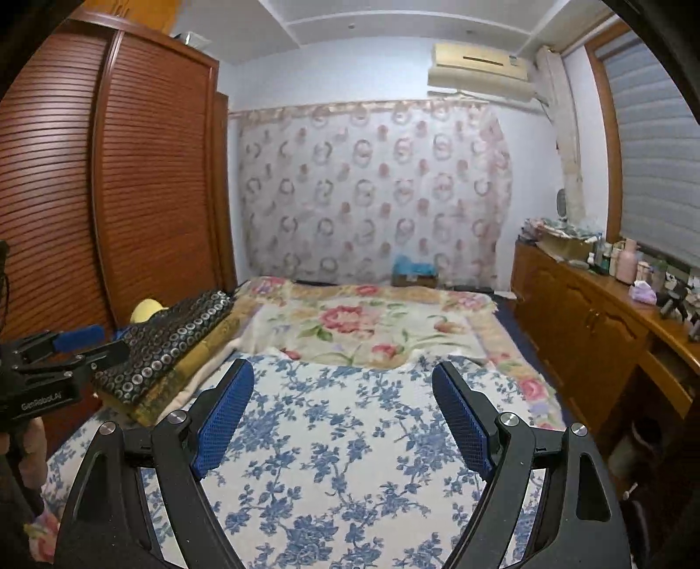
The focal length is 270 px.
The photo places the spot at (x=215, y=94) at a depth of 107.0 cm.
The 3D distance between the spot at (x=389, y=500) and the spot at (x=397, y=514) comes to 2.0 cm.
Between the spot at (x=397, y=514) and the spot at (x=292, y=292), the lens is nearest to the spot at (x=397, y=514).
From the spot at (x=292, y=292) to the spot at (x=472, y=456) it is 145.2 cm.
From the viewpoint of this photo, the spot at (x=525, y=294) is 172.8 cm away.
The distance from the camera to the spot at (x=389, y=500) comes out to 21.7 cm.
